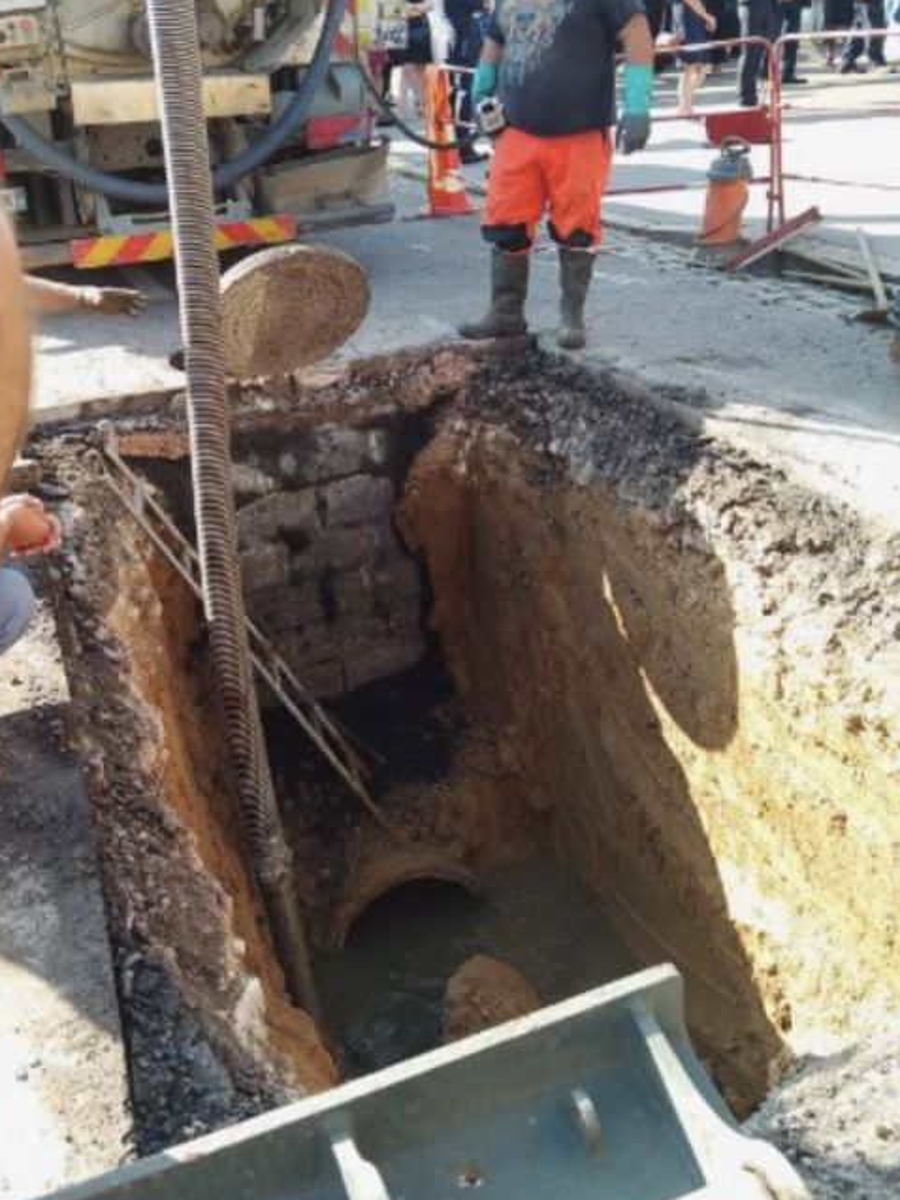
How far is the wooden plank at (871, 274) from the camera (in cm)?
625.4
